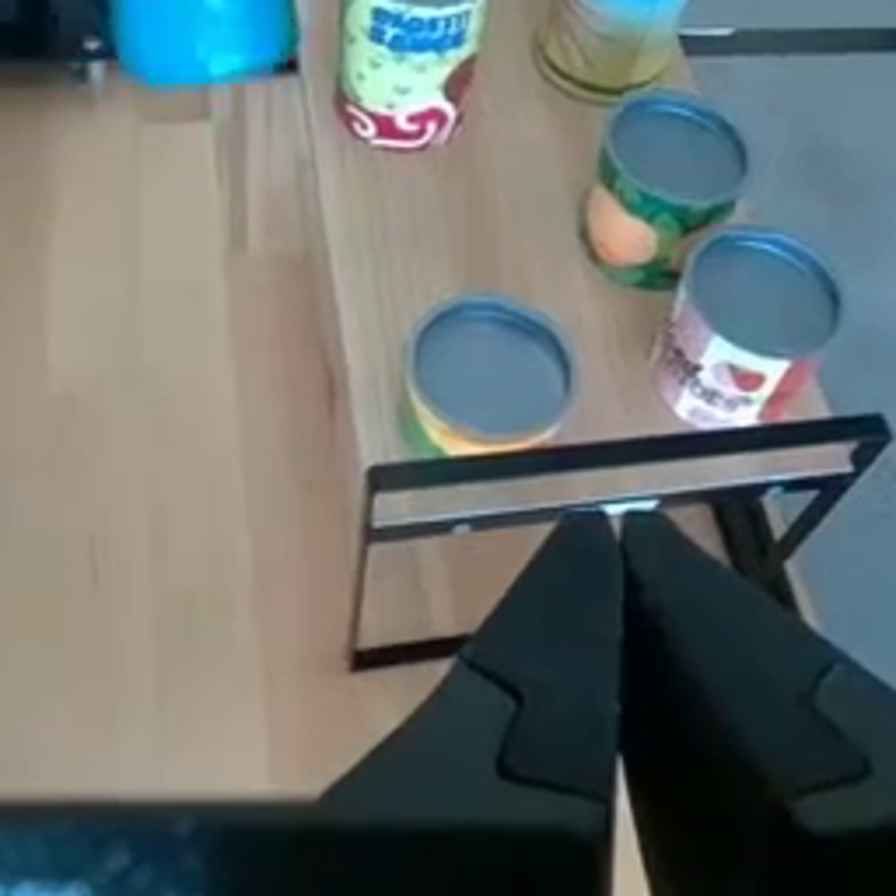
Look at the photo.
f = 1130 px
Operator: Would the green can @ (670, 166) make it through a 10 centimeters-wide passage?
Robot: Yes
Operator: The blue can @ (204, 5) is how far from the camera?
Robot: 35.6 centimeters
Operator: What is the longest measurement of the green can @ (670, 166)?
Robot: 8.4 centimeters
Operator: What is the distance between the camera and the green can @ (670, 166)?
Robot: 46.3 centimeters
